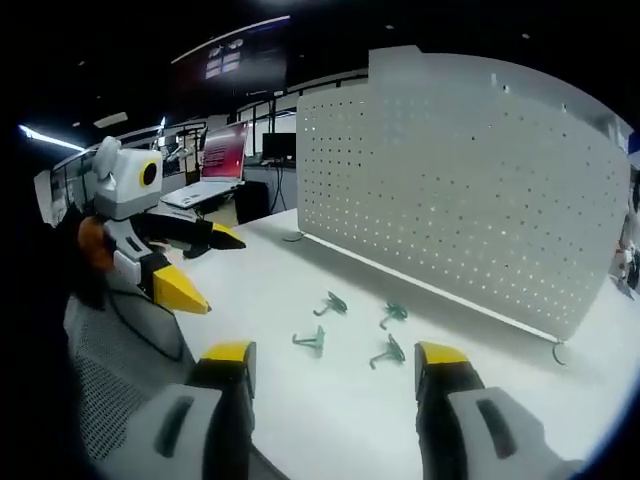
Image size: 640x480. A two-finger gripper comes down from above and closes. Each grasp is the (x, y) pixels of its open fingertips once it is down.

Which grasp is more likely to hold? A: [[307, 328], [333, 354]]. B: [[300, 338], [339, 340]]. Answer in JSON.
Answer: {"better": "B", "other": "slips"}

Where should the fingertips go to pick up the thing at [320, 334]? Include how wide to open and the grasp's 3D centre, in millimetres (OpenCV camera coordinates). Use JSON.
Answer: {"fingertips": [[307, 340], [331, 341]], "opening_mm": 32, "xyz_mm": [-17, 129, 265]}

